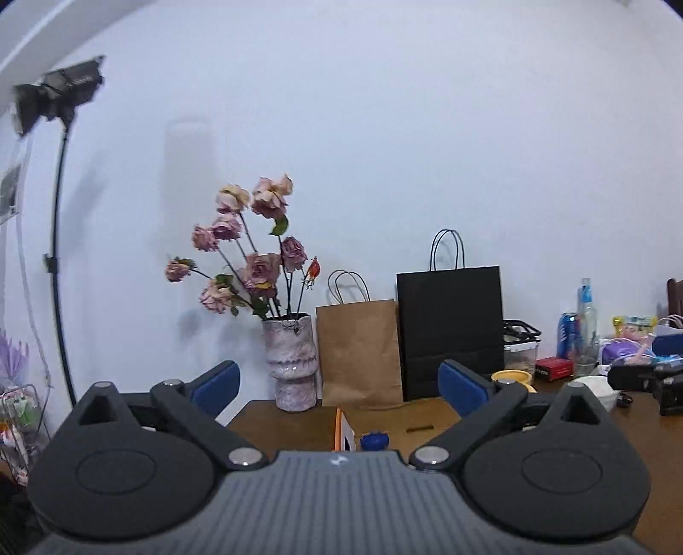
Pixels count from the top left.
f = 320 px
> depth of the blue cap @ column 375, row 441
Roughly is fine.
Around 54 cm
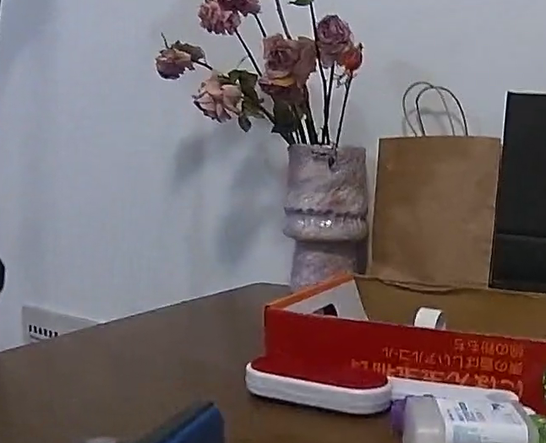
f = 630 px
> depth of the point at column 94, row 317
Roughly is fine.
Around 143 cm
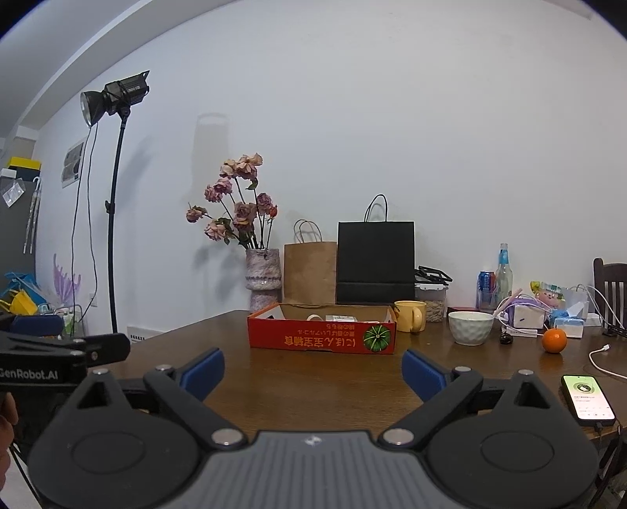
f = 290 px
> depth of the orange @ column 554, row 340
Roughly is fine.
Around 48 cm
